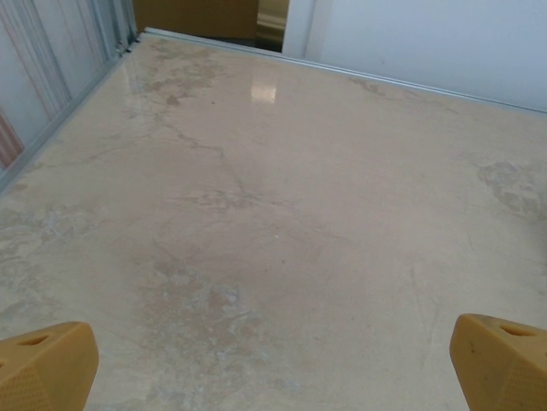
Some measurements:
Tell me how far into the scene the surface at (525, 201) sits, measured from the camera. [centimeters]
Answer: Roughly 38.2 centimeters.
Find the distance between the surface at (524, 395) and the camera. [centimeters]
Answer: Roughly 6.9 centimeters.
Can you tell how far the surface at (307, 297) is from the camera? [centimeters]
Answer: Roughly 28.7 centimeters.
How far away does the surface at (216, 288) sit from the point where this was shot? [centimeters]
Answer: Roughly 28.2 centimeters.
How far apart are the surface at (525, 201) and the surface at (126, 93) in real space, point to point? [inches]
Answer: Roughly 18.2 inches.
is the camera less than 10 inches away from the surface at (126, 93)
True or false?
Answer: False.
